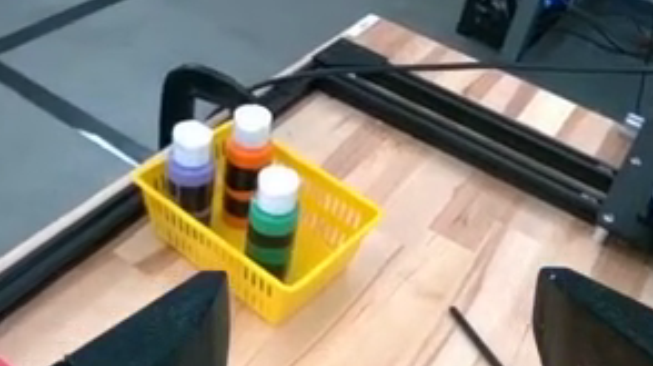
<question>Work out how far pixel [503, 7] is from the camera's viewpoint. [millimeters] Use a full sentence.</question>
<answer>From where the picture was taken, pixel [503, 7] is about 2511 millimeters away.</answer>
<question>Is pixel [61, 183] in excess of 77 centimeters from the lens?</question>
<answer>yep</answer>
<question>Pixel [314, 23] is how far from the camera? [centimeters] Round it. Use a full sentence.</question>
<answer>The range from the camera to pixel [314, 23] is 262 centimeters.</answer>
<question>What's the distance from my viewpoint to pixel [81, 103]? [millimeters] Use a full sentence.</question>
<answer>From where the picture was taken, pixel [81, 103] is about 2056 millimeters away.</answer>
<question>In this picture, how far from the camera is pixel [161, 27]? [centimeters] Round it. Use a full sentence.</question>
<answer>Relative to the camera, pixel [161, 27] sits at a depth of 245 centimeters.</answer>
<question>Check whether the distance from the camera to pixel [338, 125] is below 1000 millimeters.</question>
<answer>yep</answer>
